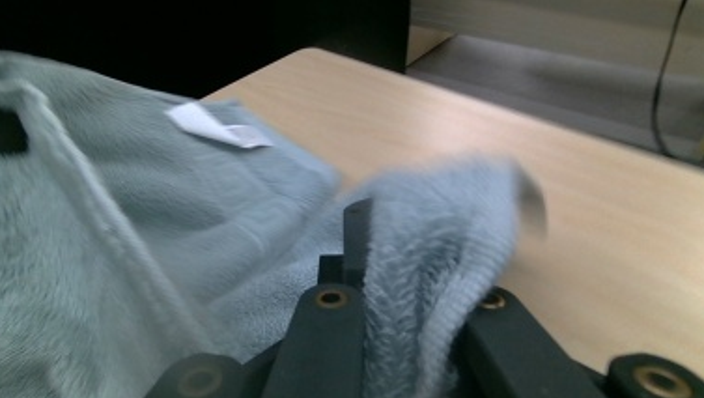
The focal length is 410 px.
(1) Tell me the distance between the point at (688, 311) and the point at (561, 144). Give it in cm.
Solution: 17.3 cm
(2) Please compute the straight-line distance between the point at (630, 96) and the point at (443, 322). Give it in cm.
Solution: 177.0 cm
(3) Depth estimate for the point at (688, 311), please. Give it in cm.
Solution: 24.0 cm
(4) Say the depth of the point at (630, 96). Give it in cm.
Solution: 148.4 cm
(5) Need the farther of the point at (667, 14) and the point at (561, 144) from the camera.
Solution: The point at (667, 14)
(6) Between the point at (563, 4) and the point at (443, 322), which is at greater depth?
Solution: The point at (563, 4)
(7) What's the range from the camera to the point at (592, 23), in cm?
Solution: 121.0 cm
